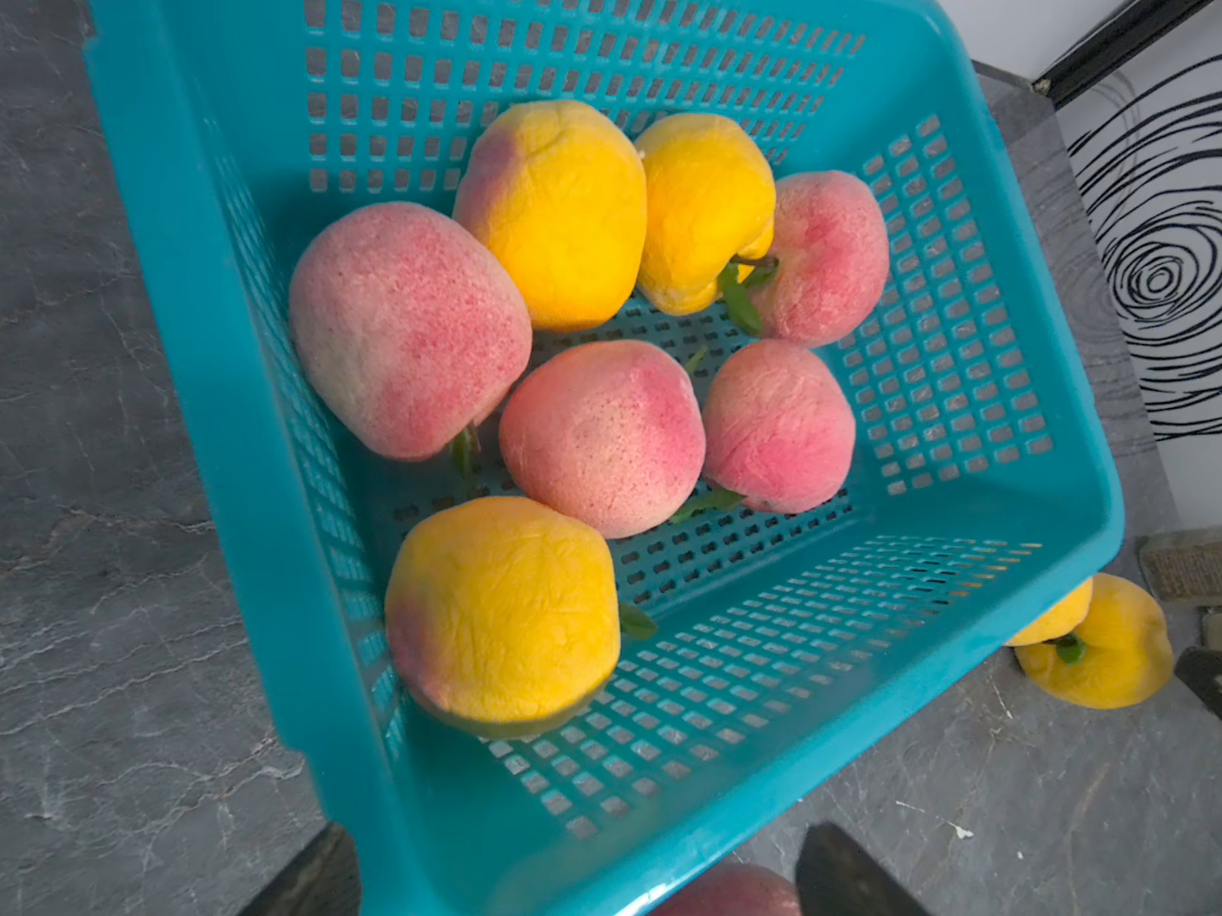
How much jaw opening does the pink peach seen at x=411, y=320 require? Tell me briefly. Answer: About 0.065 m across.
